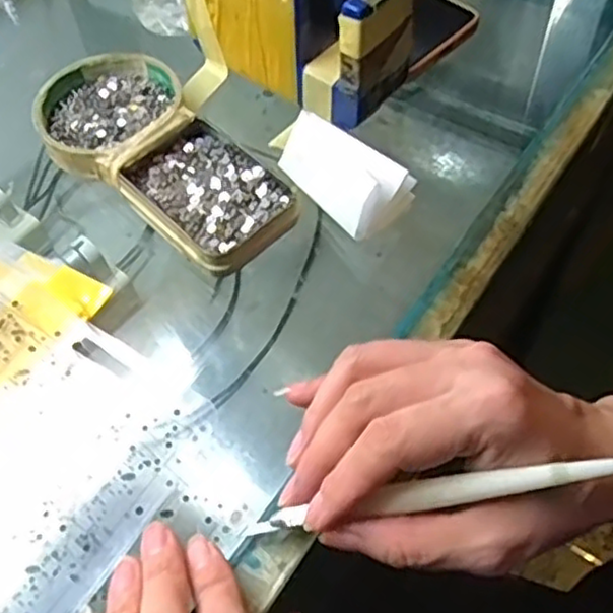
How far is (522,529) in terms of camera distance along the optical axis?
0.26 m

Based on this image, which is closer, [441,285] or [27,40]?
[441,285]

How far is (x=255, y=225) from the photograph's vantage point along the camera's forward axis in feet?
1.17

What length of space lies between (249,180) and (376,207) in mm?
70

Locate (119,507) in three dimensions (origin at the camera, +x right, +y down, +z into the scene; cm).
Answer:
(-7.5, 8.1, 28.8)

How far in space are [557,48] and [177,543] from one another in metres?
0.46

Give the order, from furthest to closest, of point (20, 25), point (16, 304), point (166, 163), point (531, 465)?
point (20, 25), point (166, 163), point (16, 304), point (531, 465)

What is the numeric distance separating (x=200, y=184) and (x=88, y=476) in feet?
0.52

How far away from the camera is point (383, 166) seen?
0.35 meters

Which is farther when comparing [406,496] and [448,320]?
[448,320]

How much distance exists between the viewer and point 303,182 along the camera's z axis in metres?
0.37

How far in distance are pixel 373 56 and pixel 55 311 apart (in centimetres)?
20.3

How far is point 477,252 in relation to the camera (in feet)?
1.19

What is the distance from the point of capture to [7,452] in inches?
11.55

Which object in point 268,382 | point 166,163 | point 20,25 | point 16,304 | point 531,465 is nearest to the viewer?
point 531,465

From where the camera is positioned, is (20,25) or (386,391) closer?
(386,391)

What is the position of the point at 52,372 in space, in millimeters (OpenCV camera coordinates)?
(-112, 29, 313)

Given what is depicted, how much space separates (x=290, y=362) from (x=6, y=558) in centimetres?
27.3

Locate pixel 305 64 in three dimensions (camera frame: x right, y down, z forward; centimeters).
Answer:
(0.0, -13.4, 39.1)

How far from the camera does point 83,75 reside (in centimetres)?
41.9

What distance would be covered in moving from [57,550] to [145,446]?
5.1cm

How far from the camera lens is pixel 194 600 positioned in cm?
26.1

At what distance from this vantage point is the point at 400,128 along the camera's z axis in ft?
2.10
